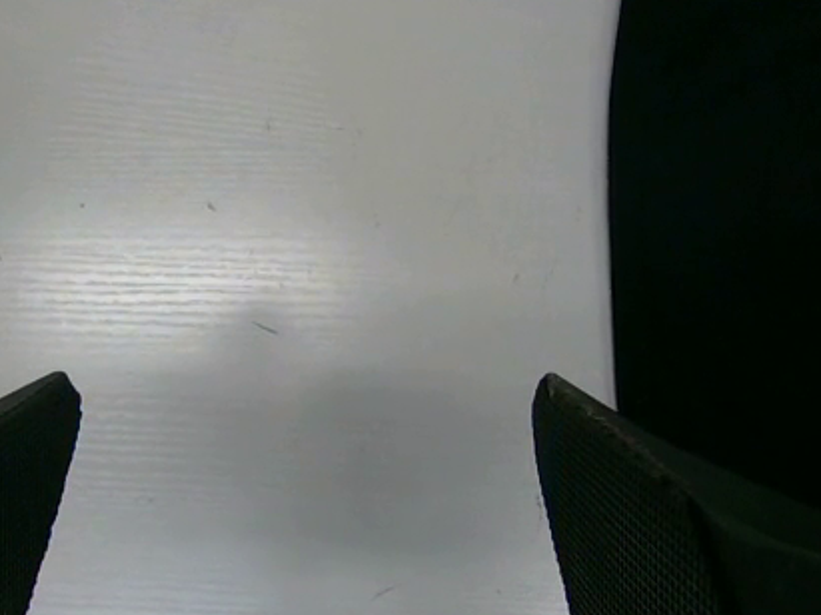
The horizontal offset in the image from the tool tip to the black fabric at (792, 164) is 22.1 centimetres to the right.
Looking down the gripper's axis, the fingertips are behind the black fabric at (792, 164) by 20.1 centimetres.
